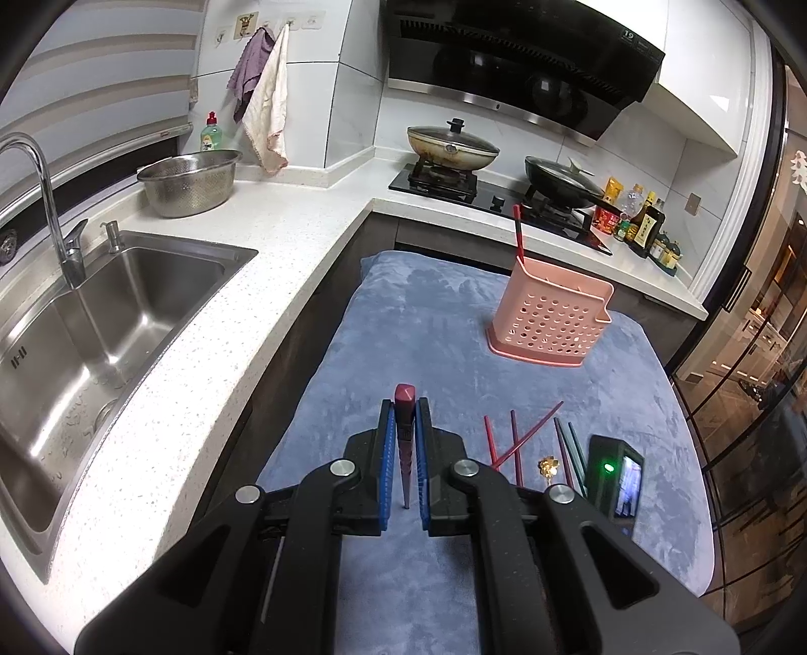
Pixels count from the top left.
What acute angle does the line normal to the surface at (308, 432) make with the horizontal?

90°

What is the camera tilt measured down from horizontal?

42°

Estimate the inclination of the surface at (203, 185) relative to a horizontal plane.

73°

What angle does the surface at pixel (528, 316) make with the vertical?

1°

